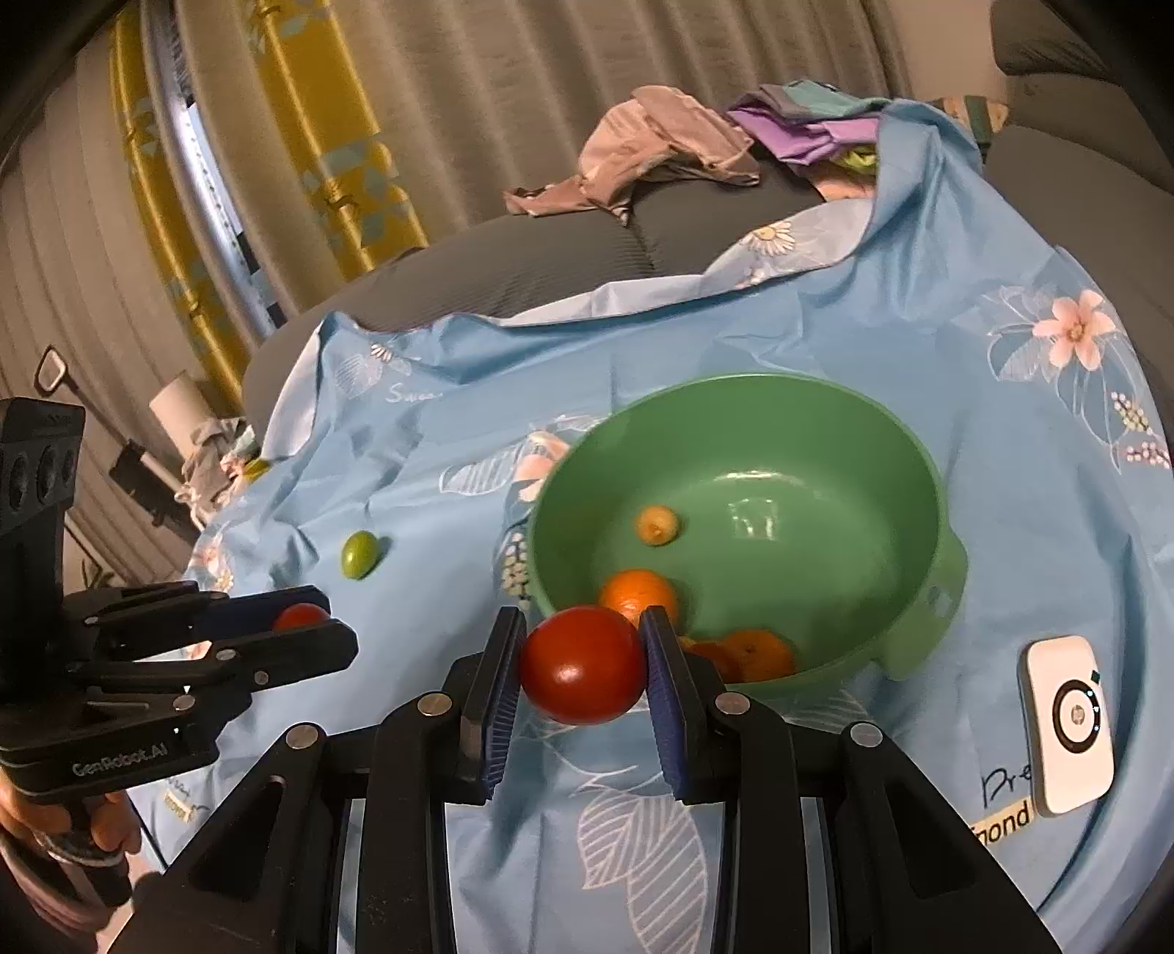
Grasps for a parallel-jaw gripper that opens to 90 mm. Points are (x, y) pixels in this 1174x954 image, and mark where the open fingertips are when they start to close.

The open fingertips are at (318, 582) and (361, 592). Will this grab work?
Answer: No

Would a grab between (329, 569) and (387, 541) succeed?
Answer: No

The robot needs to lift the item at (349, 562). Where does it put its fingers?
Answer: [[335, 553], [387, 548]]

